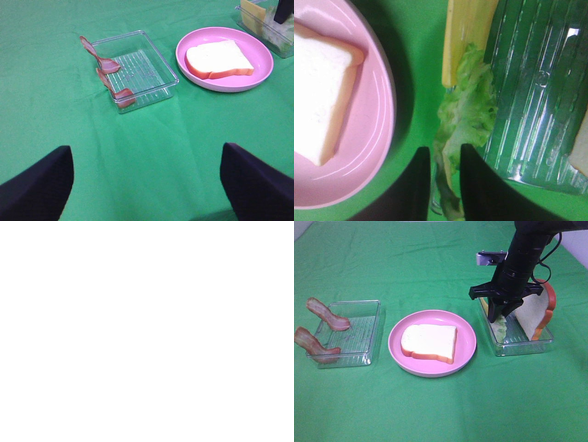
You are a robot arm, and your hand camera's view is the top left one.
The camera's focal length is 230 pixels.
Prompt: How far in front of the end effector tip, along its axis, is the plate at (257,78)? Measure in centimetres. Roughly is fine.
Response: Close to 37 centimetres.

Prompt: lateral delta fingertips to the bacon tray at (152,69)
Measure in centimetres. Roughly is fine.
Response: Roughly 2 centimetres right.

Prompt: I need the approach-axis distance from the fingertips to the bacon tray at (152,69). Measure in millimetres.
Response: Roughly 415 millimetres ahead of the tips.

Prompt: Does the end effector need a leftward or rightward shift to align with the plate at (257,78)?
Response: Right!

